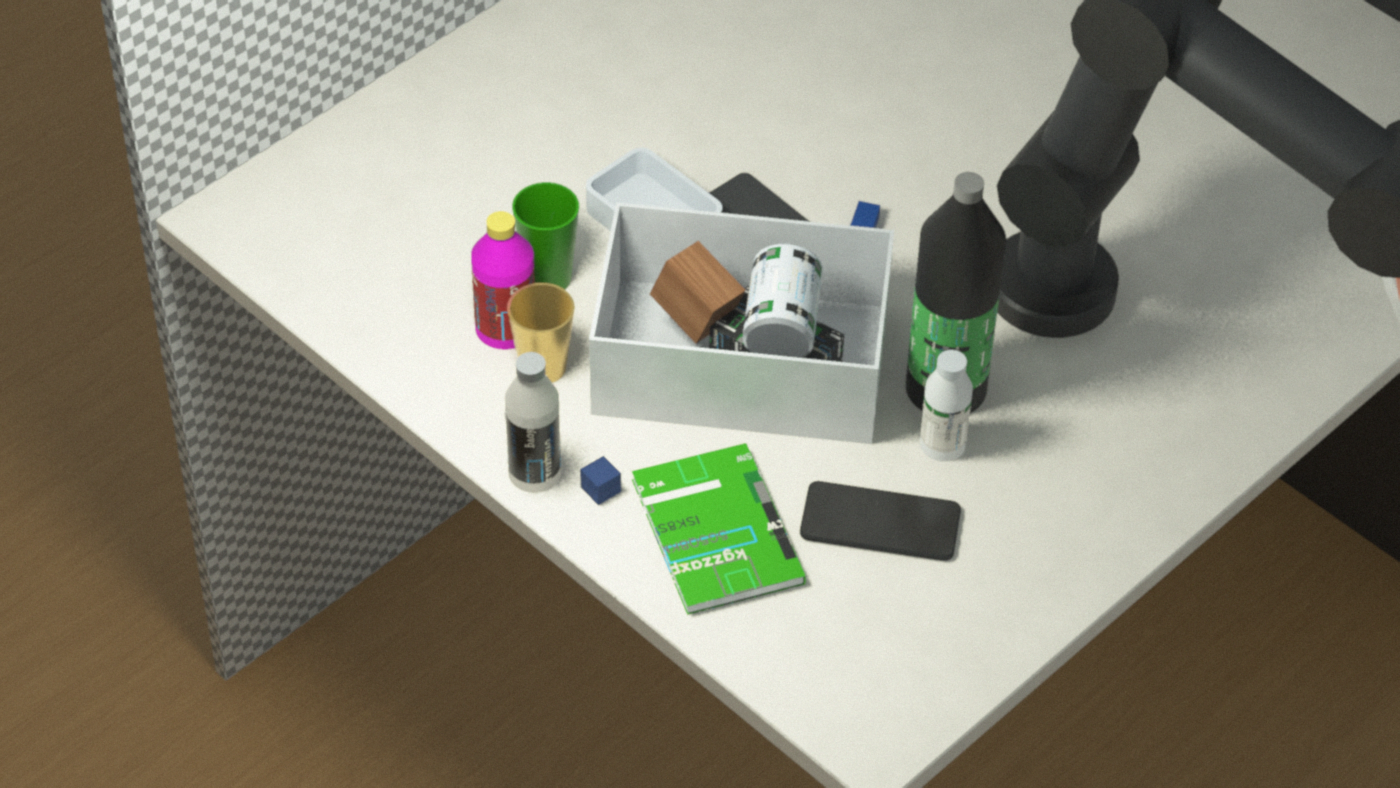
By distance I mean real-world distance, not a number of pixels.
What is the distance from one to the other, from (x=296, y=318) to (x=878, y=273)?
635 millimetres

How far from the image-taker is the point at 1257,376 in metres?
3.380

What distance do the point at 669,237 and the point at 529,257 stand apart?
0.169m

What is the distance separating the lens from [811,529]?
3.222 metres

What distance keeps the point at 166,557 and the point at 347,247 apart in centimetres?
96.0

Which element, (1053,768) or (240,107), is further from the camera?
(1053,768)

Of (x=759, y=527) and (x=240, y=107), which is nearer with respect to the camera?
(x=759, y=527)

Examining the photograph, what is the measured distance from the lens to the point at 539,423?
3.177 m

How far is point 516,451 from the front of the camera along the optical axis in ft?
10.554

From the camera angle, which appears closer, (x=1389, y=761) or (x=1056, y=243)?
(x=1056, y=243)

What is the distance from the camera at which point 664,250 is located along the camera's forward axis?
134.29 inches

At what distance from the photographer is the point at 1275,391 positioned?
3.367 metres

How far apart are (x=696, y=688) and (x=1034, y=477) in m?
0.998

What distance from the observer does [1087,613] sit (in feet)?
10.390

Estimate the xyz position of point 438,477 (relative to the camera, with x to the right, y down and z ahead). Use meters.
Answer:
(-0.356, 0.114, 4.268)

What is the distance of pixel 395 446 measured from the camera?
4.144m

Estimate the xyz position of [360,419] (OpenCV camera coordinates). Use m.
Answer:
(-0.438, 0.033, 4.045)
